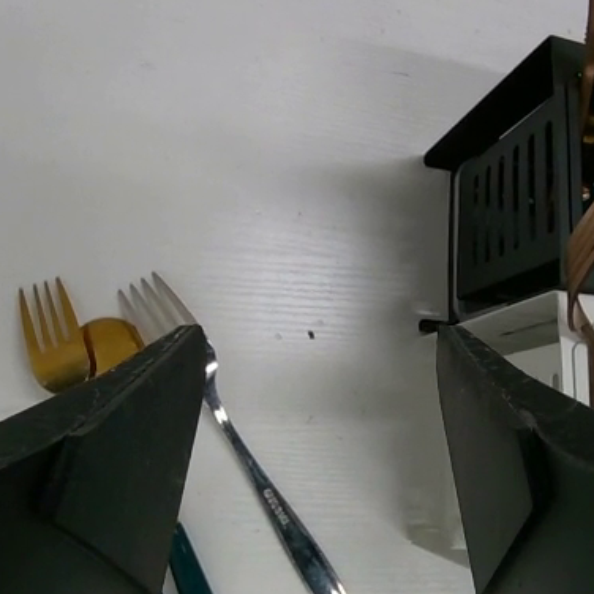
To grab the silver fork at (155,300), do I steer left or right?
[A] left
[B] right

A

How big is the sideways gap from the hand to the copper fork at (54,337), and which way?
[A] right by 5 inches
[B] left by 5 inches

B

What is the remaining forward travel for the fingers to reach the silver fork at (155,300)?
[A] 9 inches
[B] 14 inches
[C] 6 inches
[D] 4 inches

D

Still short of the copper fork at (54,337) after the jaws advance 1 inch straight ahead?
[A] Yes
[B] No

A

